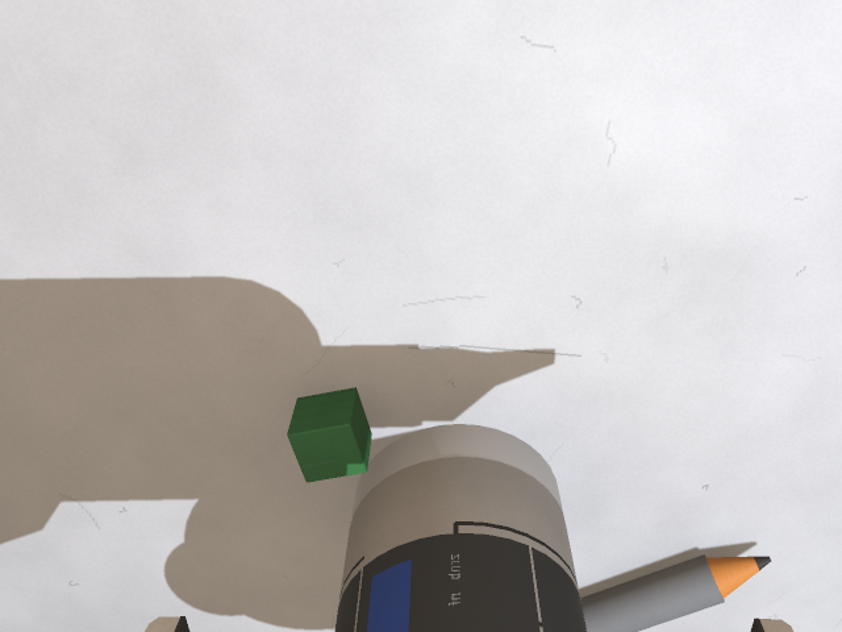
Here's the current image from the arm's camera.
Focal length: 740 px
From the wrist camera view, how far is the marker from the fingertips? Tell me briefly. About 5.4 inches straight-line.
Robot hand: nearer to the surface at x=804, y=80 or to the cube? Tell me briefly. That would be the cube.
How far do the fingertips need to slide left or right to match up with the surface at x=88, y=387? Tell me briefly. Should be 4.3 inches to the left.
